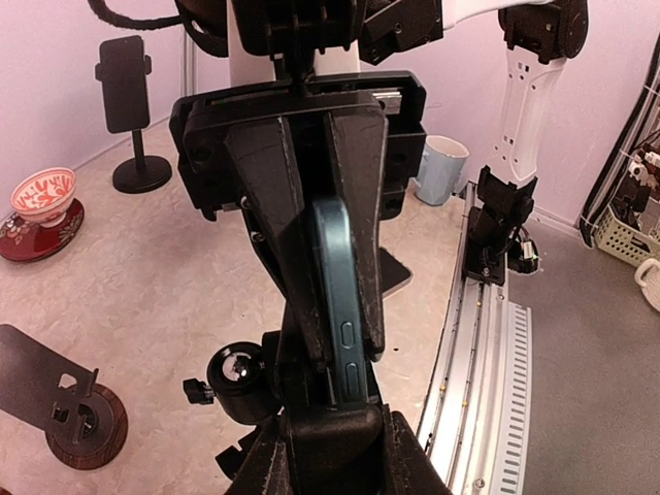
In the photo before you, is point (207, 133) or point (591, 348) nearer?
point (207, 133)

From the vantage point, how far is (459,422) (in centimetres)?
33.9

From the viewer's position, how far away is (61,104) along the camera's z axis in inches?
20.38

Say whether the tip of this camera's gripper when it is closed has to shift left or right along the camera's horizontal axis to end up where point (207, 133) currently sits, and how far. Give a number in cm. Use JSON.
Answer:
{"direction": "left", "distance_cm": 4.5}

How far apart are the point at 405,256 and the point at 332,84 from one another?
1.384 ft

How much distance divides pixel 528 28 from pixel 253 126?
37.4 centimetres

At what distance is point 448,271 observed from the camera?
20.48 inches

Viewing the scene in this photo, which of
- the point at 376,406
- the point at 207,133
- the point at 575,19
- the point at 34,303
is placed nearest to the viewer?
the point at 376,406

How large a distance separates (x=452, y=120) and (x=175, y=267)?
58.6 cm

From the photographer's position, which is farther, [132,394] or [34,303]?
[34,303]

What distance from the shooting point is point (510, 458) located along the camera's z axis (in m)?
0.31

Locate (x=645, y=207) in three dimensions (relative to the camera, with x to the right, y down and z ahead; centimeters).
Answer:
(74.6, -9.6, 63.7)

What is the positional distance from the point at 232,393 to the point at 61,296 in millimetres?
401

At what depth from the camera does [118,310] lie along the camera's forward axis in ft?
1.24

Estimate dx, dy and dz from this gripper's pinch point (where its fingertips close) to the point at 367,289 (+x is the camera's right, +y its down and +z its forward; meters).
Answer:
(0.009, -0.040, 0.004)

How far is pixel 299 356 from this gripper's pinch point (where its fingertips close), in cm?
2.3

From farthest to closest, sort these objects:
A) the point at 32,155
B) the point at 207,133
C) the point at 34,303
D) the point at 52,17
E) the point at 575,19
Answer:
1. the point at 32,155
2. the point at 52,17
3. the point at 34,303
4. the point at 575,19
5. the point at 207,133

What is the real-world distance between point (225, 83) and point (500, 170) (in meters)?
0.69

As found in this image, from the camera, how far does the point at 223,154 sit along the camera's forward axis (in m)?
0.13

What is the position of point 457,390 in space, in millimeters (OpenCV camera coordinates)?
(141, 159, 369)

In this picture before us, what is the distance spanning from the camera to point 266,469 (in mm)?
65

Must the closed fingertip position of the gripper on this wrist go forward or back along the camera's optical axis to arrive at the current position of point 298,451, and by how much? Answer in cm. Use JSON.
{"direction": "back", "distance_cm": 1.9}

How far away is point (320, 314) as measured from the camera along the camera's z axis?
93 mm

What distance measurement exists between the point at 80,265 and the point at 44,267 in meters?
0.06

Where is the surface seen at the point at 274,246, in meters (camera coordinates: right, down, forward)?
(-0.016, 0.000, 0.106)

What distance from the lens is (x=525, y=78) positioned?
0.36 metres
